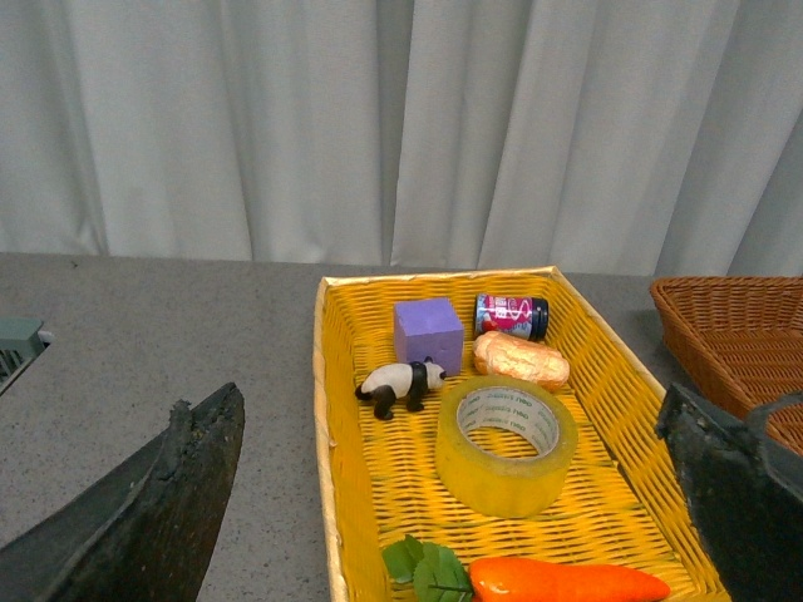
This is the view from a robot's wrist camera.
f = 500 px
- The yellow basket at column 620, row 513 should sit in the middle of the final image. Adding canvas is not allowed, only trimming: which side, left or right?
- left
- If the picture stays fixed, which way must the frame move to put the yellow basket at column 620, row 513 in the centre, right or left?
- right
